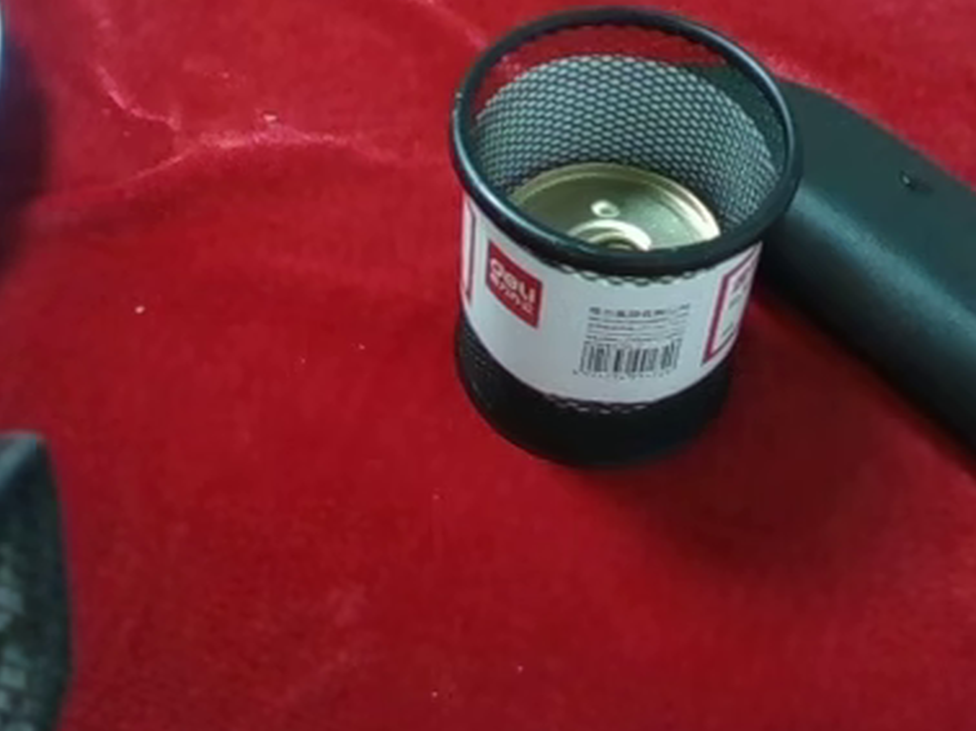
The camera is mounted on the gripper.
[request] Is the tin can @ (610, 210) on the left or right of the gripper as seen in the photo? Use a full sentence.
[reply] The side of the gripper that the tin can @ (610, 210) is on is the right.
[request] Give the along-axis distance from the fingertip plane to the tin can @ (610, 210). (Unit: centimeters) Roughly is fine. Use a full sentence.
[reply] In the pointing direction, the distance still to close between the jaws and the tin can @ (610, 210) is 30 cm.
